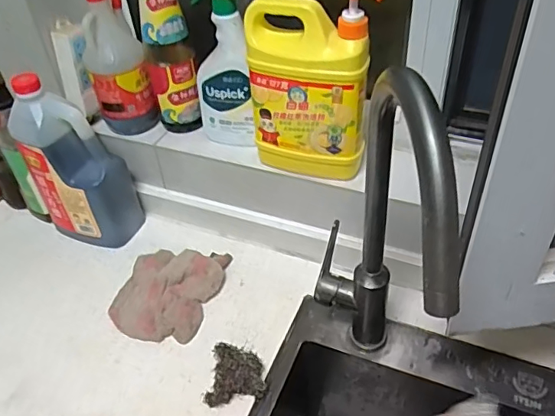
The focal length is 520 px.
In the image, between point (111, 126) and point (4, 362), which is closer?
point (4, 362)

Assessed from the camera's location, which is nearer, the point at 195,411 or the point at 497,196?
the point at 497,196

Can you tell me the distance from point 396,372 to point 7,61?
2.824ft

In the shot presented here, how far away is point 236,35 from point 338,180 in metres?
0.231

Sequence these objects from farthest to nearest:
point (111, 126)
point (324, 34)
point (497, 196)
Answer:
point (111, 126) > point (324, 34) > point (497, 196)

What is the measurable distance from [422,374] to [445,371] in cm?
2.8

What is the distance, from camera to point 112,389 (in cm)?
64.3

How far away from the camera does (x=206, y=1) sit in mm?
665

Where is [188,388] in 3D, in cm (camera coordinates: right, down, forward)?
(-10.9, 22.1, 64.1)

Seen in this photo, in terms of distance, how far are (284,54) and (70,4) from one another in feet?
1.323

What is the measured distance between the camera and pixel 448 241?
32.9 centimetres

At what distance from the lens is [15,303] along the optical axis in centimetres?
77.1

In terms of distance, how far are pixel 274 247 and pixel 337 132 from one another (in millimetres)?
228

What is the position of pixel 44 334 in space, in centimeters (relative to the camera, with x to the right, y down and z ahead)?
(-31.9, 17.3, 71.6)

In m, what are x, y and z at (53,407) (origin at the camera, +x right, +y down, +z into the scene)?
(-0.270, 0.240, 0.631)

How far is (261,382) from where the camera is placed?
624mm

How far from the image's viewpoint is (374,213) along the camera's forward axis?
53.2 centimetres

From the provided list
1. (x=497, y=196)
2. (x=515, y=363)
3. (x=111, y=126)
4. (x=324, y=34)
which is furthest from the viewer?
(x=111, y=126)

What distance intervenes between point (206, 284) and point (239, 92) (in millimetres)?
272

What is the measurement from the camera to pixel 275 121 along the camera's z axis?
66.7 centimetres

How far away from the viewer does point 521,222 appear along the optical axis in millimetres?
401

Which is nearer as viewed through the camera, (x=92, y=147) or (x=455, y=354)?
(x=455, y=354)

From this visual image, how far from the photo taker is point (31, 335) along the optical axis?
718 mm
